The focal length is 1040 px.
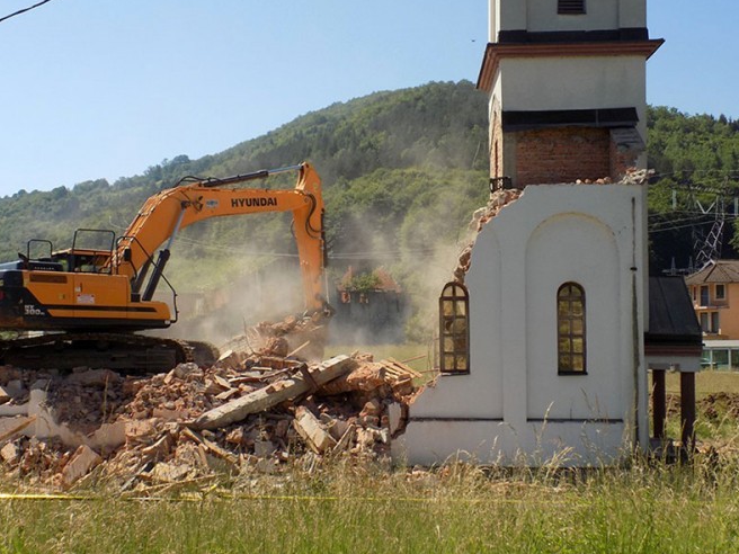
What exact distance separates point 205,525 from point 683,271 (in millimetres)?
69842

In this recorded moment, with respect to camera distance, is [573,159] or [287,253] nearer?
[573,159]

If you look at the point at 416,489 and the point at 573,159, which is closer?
the point at 416,489

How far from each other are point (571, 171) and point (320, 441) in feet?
23.8

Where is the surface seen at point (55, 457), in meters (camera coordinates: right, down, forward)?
(-4.80, 2.77, 15.78)

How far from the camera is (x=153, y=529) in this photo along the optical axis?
7.82 metres

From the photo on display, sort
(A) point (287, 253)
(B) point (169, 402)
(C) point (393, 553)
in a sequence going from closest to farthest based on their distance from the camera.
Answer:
(C) point (393, 553), (B) point (169, 402), (A) point (287, 253)

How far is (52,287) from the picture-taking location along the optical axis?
19579 millimetres

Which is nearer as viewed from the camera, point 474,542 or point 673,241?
point 474,542

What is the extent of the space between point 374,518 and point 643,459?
3133 millimetres

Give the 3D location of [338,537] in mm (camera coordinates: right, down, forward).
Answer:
(-226, 1901, 7550)

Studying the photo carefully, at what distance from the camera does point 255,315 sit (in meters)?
38.1

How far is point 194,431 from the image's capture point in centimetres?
1580

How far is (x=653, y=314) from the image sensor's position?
17.5 metres

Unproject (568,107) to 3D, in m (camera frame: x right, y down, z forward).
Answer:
(3.55, -3.03, 18.57)

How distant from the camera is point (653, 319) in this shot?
57.2 ft

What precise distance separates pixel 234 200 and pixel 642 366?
399 inches

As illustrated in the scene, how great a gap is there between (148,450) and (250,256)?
63.5m

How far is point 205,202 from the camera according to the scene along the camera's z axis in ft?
73.8

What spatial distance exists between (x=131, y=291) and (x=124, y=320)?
0.69 meters

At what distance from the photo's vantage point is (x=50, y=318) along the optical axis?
19.5 meters

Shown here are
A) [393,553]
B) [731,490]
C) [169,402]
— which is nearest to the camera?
[393,553]

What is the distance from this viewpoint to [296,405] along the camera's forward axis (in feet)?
55.9
